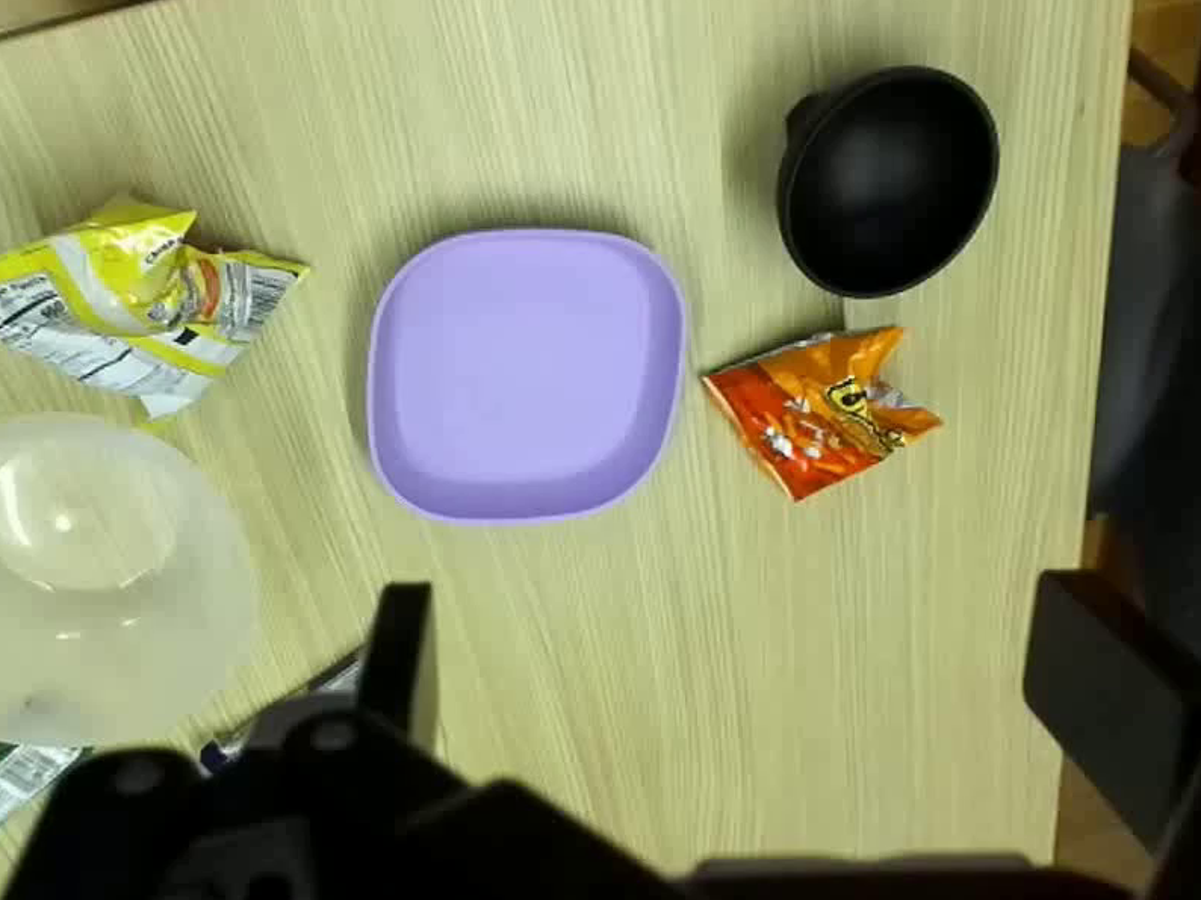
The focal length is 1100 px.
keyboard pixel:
keyboard not visible
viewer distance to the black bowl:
629 mm
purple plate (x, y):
x=530, y=375
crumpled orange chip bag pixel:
x=823, y=409
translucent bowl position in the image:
x=55, y=584
